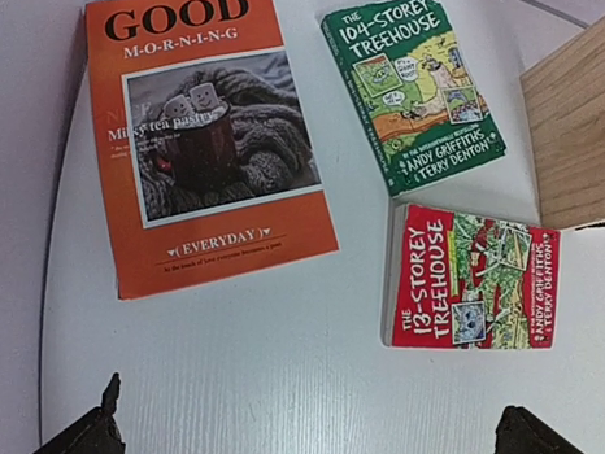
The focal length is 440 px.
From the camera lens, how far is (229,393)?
35.6 centimetres

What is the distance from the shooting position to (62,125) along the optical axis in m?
0.354

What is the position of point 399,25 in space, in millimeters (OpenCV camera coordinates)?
(100, -208, 417)

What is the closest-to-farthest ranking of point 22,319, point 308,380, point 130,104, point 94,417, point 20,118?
1. point 94,417
2. point 20,118
3. point 22,319
4. point 130,104
5. point 308,380

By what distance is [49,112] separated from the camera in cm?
32.1

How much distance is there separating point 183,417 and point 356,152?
0.288 m

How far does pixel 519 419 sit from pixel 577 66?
0.443 metres

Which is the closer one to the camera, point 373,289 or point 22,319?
point 22,319

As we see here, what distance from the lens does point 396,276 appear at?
0.390m

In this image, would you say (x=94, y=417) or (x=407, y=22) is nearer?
(x=94, y=417)

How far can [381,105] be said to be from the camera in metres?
0.405

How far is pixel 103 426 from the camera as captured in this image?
0.087 meters

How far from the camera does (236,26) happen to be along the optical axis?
0.367m

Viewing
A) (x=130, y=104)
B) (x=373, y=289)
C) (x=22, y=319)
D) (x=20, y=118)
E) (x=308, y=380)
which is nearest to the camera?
(x=20, y=118)

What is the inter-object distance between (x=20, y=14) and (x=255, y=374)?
0.333 meters

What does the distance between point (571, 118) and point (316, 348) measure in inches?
13.91

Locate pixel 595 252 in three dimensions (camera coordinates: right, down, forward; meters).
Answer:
(0.365, 0.034, 0.468)

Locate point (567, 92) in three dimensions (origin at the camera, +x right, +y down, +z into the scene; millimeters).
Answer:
(287, -144, 403)

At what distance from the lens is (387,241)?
1.342ft

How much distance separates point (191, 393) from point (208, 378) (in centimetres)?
2.0

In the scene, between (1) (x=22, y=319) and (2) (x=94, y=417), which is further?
(1) (x=22, y=319)

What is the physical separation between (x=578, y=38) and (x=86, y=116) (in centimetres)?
50.3

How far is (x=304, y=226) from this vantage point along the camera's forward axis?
0.349 m
